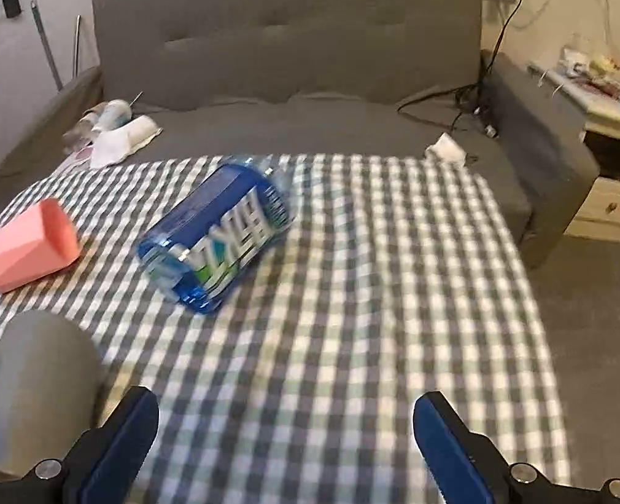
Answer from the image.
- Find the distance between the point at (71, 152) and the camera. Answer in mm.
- 929 mm
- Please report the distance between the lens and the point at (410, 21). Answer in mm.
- 871 mm
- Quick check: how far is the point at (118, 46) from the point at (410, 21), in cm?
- 86.5 cm
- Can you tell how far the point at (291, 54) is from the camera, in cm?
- 95.7 cm
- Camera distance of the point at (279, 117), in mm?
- 951 mm
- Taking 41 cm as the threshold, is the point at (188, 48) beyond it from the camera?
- yes
